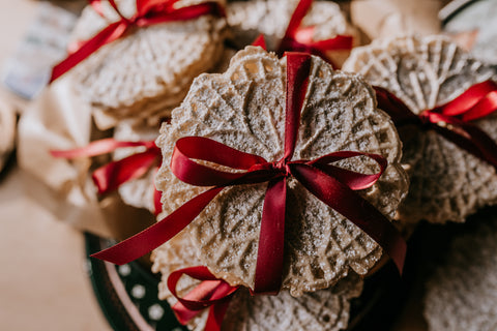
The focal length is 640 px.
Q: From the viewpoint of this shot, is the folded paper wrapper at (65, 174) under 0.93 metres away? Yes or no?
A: Yes
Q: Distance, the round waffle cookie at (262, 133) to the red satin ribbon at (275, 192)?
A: Somewhere around 0.030 metres.
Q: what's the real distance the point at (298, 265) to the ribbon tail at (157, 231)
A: 0.065 metres or so.
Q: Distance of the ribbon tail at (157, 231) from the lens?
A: 0.289 metres, roughly.
